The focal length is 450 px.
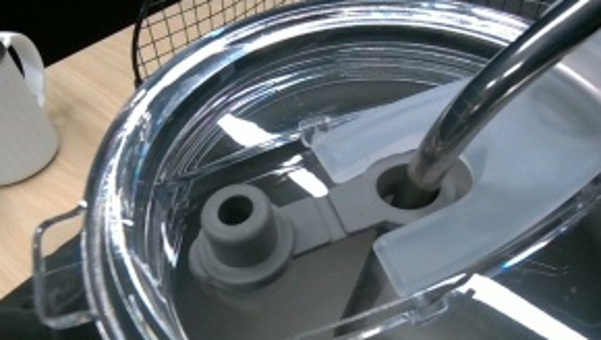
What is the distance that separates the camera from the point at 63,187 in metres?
0.414

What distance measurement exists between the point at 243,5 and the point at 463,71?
567 mm

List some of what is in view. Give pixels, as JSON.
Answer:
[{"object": "metal straw", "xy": [525, 46]}, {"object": "clear lid", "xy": [214, 131]}]

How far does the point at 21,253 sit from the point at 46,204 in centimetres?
5.0

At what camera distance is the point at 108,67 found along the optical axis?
54.2 centimetres

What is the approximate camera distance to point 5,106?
381mm

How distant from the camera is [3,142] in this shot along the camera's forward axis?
0.391 metres

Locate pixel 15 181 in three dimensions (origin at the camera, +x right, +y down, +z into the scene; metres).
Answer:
(-0.248, 0.011, 0.417)

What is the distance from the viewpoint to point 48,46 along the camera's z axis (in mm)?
1092

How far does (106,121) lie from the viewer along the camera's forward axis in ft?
1.552

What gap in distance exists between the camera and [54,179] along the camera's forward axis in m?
0.421

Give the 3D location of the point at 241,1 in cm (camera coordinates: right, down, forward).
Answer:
(-7.8, -22.8, 62.9)

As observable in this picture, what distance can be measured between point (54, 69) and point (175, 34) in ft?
0.461

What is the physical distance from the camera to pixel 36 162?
0.421 metres
